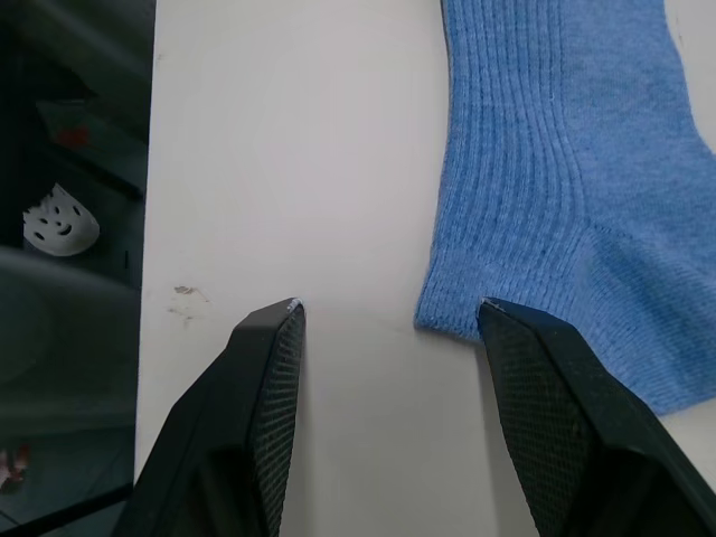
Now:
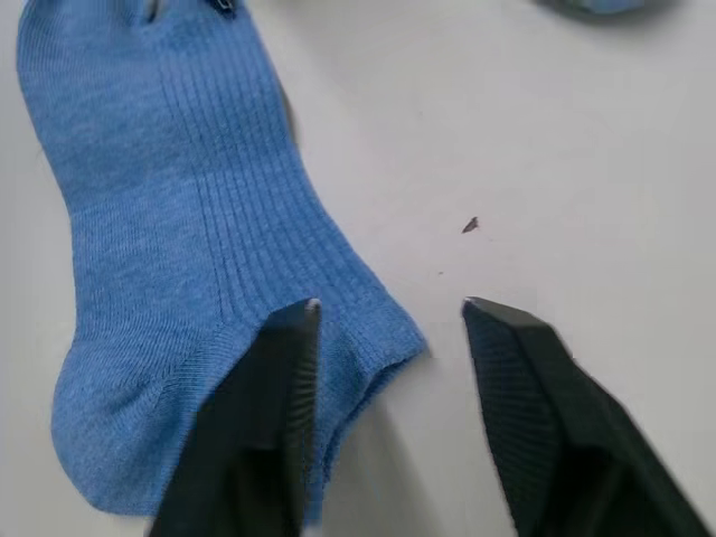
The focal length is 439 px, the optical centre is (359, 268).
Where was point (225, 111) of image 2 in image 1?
out of view
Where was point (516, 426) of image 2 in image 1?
on the gripper
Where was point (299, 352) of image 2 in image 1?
on the gripper
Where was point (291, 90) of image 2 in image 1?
out of view
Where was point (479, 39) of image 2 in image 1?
out of view
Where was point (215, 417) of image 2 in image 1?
on the gripper
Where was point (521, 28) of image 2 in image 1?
out of view
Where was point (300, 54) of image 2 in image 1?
out of view
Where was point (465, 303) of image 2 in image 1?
on the gripper
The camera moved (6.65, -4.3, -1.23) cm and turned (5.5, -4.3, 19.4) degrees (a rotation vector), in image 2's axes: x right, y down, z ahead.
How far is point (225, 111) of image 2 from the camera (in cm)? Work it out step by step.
Match in image 1: out of view, so can't triangulate
Estimated depth ≈ 14.9 cm
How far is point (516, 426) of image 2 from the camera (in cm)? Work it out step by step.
Match in image 1: it moves with the camera, so can't triangulate
Estimated depth ≈ 7.2 cm
